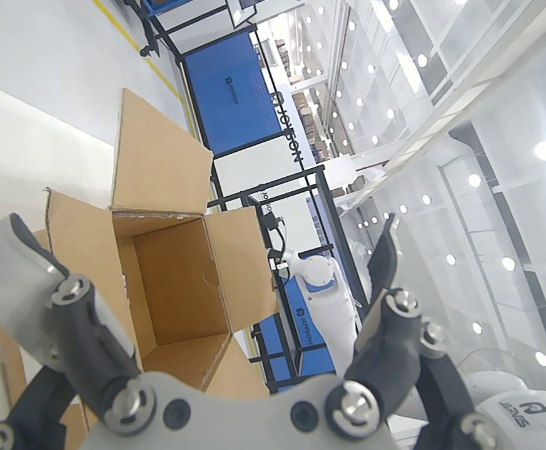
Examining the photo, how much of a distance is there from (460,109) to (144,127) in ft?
17.77

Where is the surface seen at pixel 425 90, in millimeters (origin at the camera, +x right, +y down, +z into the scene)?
(2408, -2110, 4749)

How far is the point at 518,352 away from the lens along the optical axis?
4925mm

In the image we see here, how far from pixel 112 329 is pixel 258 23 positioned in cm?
430.9

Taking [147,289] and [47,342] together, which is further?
[147,289]

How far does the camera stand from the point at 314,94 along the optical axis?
5.70 metres

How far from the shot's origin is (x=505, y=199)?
186.76 inches

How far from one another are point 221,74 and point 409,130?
3.28m

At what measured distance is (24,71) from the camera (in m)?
1.15

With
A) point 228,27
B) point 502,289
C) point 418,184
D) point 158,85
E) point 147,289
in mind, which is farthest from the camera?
point 418,184

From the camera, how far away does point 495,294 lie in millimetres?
5083

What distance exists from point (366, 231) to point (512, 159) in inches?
106.91

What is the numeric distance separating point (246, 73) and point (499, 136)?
152.05 inches

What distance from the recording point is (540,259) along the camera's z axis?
4.45 metres

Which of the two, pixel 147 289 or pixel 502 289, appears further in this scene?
pixel 502 289

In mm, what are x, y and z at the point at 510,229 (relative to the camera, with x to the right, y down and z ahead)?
(3631, 60, 4803)

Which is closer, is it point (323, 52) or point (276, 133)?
point (276, 133)

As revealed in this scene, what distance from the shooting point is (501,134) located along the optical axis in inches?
177.63

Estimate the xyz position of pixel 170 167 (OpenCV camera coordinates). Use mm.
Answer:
(-135, -76, 379)

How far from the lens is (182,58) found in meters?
3.73

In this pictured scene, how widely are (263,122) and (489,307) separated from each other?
474.6 centimetres

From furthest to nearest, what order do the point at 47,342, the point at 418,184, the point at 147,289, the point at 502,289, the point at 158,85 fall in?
1. the point at 418,184
2. the point at 502,289
3. the point at 158,85
4. the point at 147,289
5. the point at 47,342

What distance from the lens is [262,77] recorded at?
142.27 inches
